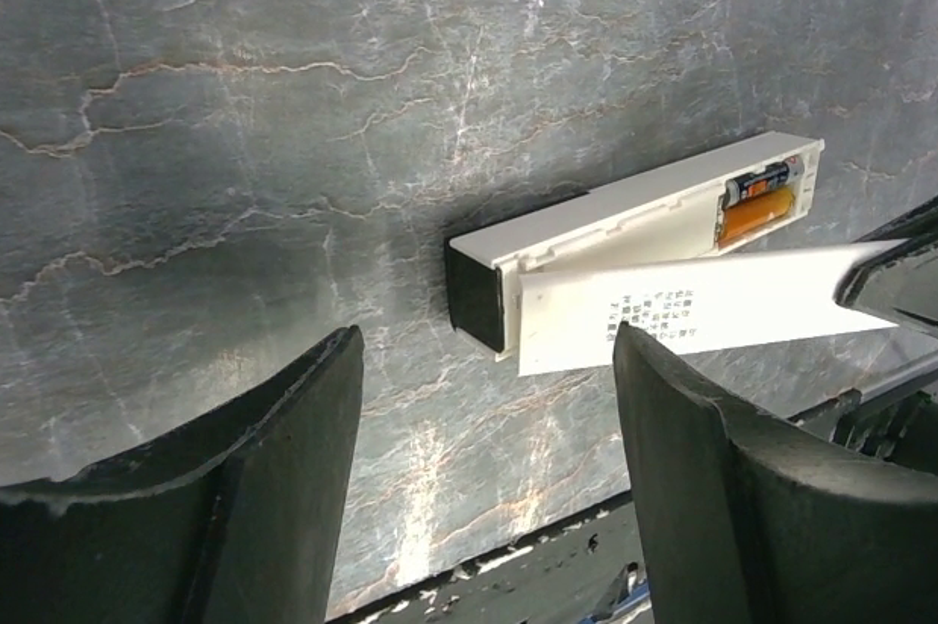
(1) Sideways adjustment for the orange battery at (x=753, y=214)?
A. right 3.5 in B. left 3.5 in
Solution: A
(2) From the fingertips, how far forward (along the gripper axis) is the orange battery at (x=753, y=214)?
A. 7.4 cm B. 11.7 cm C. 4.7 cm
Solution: A
